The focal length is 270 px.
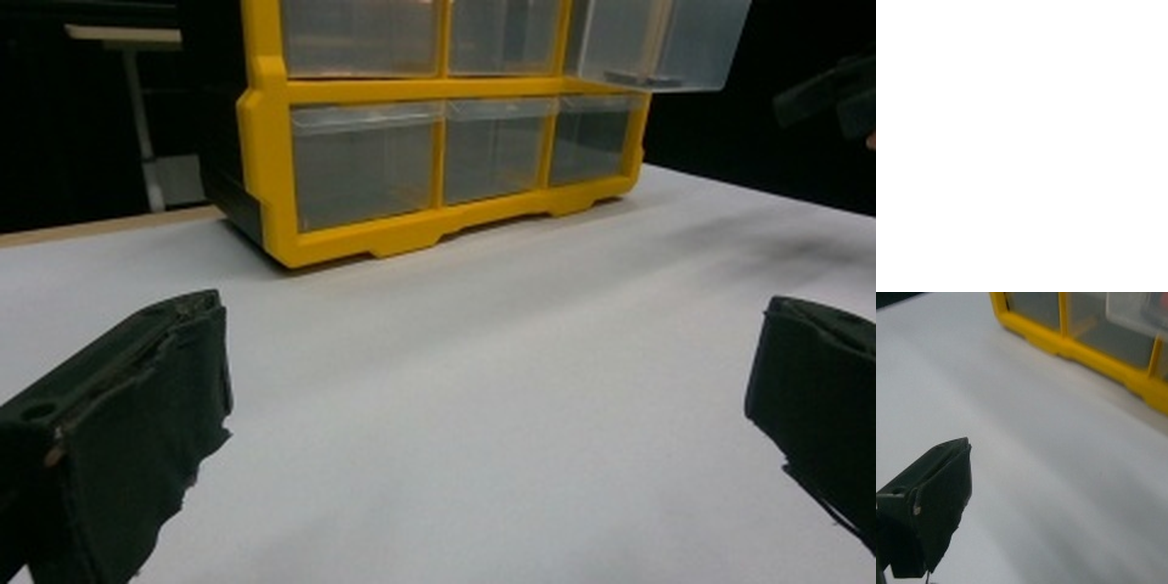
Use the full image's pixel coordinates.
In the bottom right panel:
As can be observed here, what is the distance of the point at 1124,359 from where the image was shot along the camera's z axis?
265 millimetres

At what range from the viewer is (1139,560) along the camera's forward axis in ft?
0.559

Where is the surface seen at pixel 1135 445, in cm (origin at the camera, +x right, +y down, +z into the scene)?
(10.4, 0.7, 23.1)

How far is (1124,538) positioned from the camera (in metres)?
0.181

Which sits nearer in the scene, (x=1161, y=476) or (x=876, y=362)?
(x=1161, y=476)

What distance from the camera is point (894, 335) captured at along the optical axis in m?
0.447

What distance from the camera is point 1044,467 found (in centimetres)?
23.3

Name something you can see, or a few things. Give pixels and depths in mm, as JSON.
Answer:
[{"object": "box", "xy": [1162, 394], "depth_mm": 236}]

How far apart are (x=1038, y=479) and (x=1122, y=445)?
0.272ft

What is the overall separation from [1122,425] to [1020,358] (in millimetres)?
170

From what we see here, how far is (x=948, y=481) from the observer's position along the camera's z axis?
0.258ft

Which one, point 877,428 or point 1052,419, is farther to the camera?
point 877,428

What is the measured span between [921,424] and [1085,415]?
174 millimetres

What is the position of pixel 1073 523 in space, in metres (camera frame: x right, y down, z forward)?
(0.039, 0.064, 0.196)

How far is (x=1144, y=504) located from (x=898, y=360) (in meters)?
0.367

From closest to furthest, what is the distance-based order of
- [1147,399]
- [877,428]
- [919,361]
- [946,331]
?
[1147,399] < [877,428] < [919,361] < [946,331]

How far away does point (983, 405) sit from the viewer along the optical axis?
0.985 ft

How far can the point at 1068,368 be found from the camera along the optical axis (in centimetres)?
32.2
